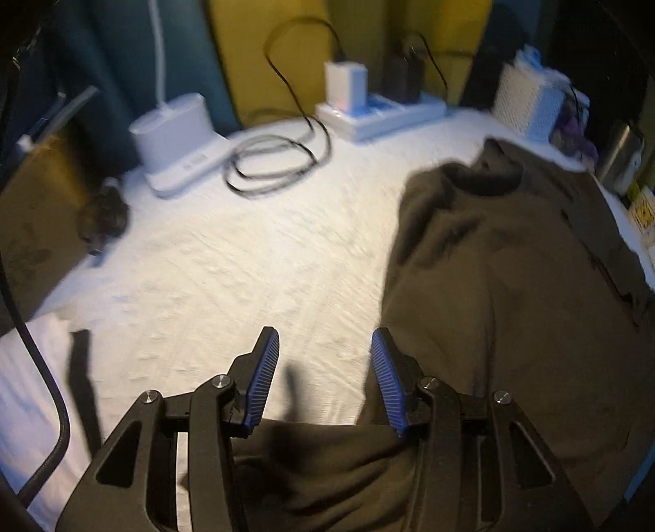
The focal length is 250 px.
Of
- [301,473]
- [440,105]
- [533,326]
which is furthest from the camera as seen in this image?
[440,105]

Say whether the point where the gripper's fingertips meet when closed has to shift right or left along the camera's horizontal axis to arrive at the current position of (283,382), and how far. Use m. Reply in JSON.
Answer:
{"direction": "left", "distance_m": 0.023}

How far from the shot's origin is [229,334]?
14.3 centimetres

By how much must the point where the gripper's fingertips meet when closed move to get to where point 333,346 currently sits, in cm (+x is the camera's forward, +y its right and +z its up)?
(0.9, 0.5, -0.8)

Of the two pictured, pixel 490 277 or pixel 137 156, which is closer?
pixel 490 277

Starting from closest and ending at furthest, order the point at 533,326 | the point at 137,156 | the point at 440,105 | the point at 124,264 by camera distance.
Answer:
the point at 533,326 < the point at 124,264 < the point at 137,156 < the point at 440,105

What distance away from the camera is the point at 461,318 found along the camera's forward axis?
12.3 centimetres

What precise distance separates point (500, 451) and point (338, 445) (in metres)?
0.08

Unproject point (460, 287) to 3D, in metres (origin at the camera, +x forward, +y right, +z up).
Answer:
(0.135, 0.080, -0.010)

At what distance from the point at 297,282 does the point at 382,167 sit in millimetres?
145

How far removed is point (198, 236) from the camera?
0.18 meters

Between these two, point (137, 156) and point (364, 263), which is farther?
point (137, 156)

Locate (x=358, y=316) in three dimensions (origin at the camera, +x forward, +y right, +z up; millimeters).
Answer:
(149, 20, -28)

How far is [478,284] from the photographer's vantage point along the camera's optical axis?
0.445 feet

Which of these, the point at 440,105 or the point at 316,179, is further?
the point at 440,105

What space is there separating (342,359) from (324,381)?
0.02 meters

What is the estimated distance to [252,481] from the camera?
9.3 cm

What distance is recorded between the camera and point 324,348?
139 millimetres

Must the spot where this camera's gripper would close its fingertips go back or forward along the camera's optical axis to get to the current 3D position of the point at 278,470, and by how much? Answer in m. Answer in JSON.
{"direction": "back", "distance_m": 0.032}

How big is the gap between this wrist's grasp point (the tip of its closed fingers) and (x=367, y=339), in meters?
0.03

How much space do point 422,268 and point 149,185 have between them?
296 mm

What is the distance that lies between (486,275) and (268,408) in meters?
0.16

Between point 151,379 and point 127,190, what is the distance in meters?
0.24

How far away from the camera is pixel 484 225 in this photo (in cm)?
16.7

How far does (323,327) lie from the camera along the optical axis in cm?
14.6

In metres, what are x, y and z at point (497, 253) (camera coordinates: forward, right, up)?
(0.160, 0.131, 0.014)

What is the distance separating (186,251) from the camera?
178 millimetres
